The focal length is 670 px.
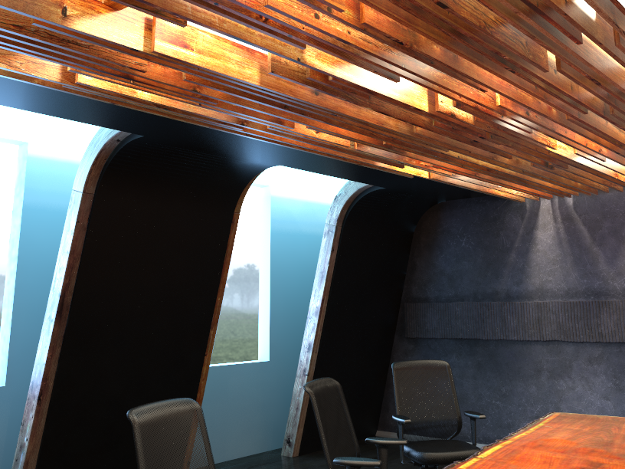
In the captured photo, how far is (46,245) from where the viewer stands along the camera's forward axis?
6611 millimetres

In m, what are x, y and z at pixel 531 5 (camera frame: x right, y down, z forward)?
(0.91, -0.95, 2.67)

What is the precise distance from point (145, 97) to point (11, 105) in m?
1.13

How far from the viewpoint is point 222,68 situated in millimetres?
3491

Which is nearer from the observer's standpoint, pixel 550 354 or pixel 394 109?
pixel 394 109

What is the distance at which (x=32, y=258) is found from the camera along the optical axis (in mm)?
6504

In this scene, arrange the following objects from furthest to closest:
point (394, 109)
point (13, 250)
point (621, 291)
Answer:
point (621, 291) → point (13, 250) → point (394, 109)

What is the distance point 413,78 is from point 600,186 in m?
4.48

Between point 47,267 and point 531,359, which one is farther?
point 531,359

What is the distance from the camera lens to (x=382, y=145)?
203 inches

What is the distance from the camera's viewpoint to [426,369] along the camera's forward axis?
6.23 metres

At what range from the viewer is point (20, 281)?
6410 millimetres

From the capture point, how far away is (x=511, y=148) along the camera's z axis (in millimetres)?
5457

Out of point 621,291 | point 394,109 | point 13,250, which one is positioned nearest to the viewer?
point 394,109

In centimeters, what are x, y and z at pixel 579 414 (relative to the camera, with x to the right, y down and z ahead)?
(219, 146, 570)

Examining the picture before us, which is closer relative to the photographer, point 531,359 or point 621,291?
point 621,291

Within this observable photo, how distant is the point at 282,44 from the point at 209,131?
2.04 m

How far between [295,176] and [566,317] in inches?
154

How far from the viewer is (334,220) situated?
810 cm

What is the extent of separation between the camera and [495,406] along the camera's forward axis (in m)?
8.38

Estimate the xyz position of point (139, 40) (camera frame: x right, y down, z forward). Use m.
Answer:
(-0.84, -0.94, 3.18)

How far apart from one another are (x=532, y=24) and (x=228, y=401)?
6368 millimetres

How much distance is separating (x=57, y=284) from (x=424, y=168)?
329 centimetres
